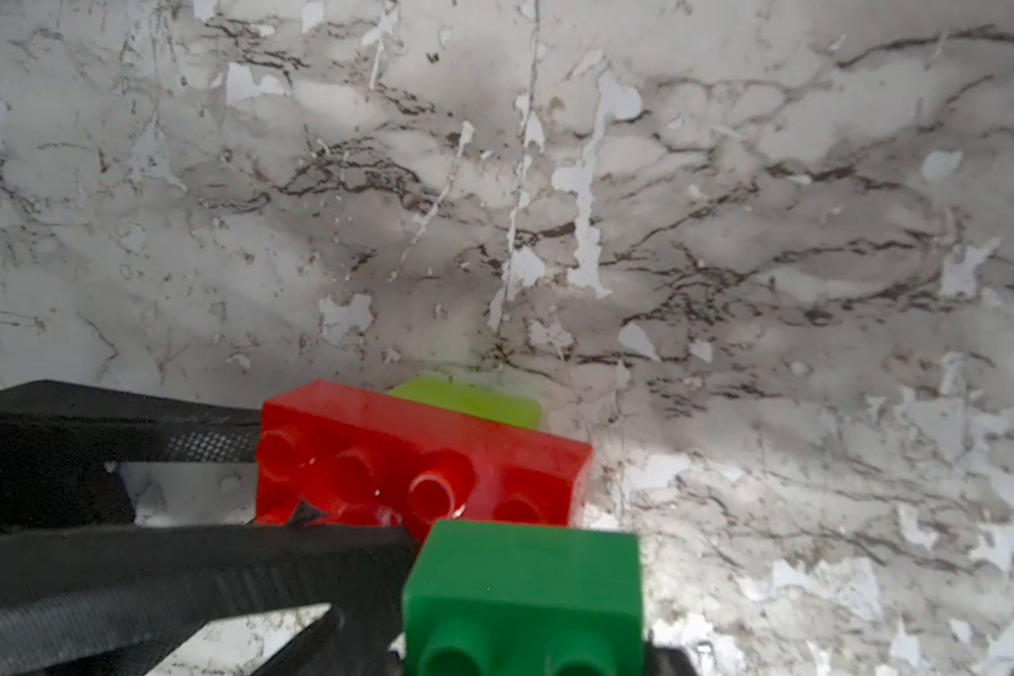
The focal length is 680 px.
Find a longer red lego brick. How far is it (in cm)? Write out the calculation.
Pixel: (379, 458)
Opposite edges: (258, 449), (585, 481)
Apparent size = sqrt((585 - 258)^2 + (481 - 449)^2) = 329 px
Real size ≈ 6.3 cm
Depth = focal length * real size / apparent size = 680 * 6.3 / 329 = 13.0 cm
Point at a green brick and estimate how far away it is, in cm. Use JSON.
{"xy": [520, 601], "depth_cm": 8.2}
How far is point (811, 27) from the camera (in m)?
0.131
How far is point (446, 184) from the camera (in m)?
0.156
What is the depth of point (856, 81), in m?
0.130
